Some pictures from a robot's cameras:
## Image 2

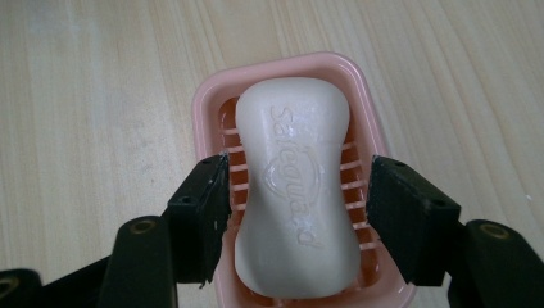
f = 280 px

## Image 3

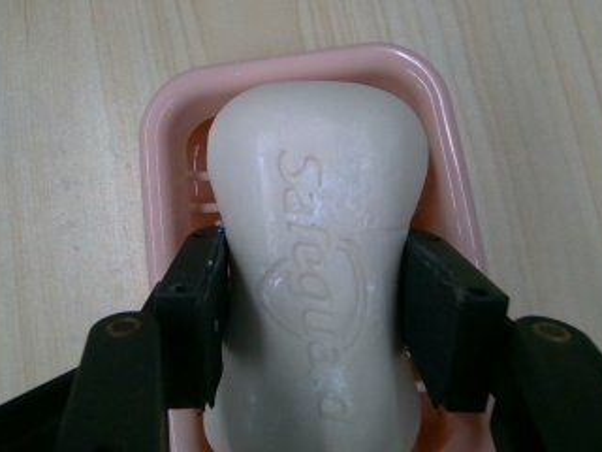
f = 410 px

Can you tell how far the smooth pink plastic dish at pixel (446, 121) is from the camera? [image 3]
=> 11.2 cm
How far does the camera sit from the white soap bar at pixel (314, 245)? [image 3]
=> 7.4 cm
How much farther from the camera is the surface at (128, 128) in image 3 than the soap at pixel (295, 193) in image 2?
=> 3.4 cm
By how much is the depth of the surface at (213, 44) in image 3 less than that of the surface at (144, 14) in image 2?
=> 3.7 cm
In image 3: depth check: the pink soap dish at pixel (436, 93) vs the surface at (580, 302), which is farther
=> The surface at (580, 302)
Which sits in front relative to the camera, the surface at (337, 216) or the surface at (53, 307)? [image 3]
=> The surface at (337, 216)
